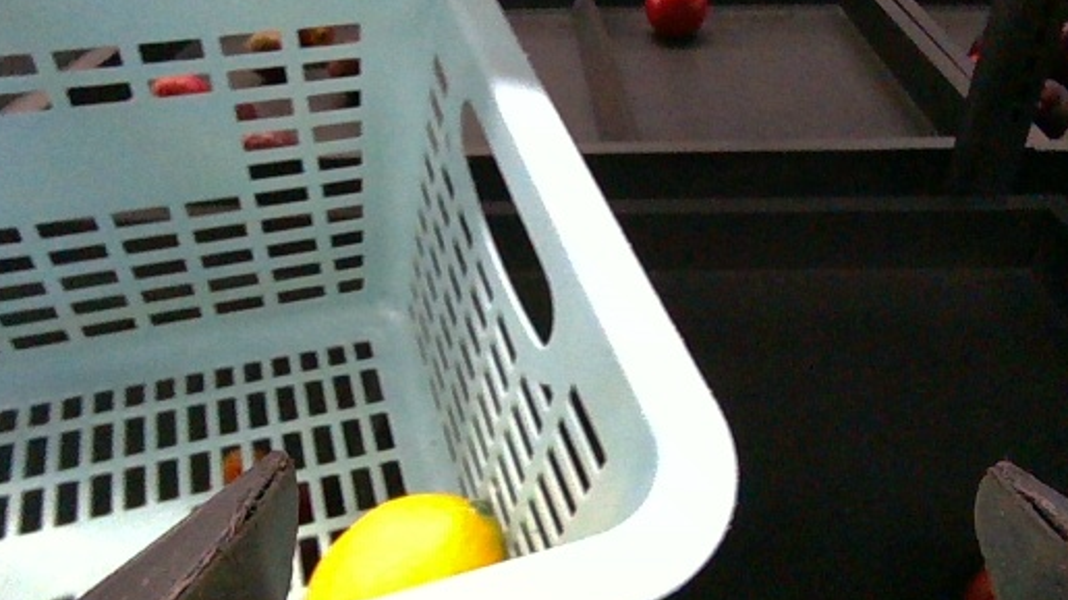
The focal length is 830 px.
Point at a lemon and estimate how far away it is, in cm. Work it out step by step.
Position in the image: (413, 540)
Opposite edges: (316, 567), (493, 516)
Size in the image = √((493 - 316)² + (567 - 516)²) = 184 px
True size ≈ 6.5 cm
Distance from the camera = focal length · true size / size in the image = 830 · 6.5 / 184 = 29.3 cm
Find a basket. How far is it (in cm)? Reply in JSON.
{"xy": [156, 283], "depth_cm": 38.2}
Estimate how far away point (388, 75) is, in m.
0.349
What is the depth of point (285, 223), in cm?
39.1
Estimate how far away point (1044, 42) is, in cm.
72.6
